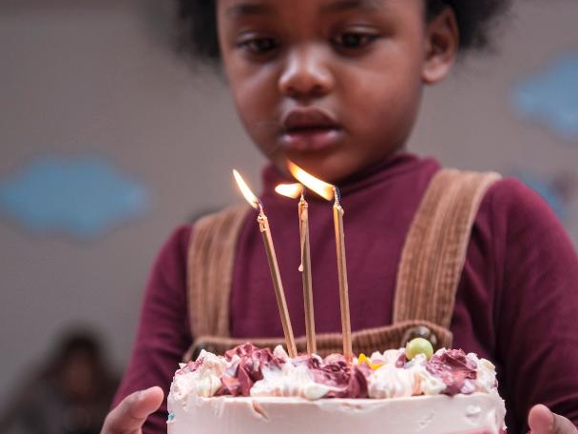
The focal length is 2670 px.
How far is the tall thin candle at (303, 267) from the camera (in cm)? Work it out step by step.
Opposite edges: (283, 183), (316, 352)
Actual span ≈ 8.7 cm
Span in pixels = √((316 - 283)² + (352 - 183)²) = 172 px
Depth = focal length × actual span / span in pixels = 2670 × 8.7 / 172 = 135.1 cm
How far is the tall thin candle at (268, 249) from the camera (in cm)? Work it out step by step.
Opposite edges: (240, 173), (296, 356)
Actual span ≈ 9.7 cm
Span in pixels = √((296 - 240)² + (356 - 173)²) = 191 px
Depth = focal length × actual span / span in pixels = 2670 × 9.7 / 191 = 135.6 cm
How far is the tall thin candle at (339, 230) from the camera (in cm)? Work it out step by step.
Opposite edges: (294, 162), (351, 359)
Actual span ≈ 10.4 cm
Span in pixels = √((351 - 294)² + (359 - 162)²) = 205 px
Depth = focal length × actual span / span in pixels = 2670 × 10.4 / 205 = 135.5 cm
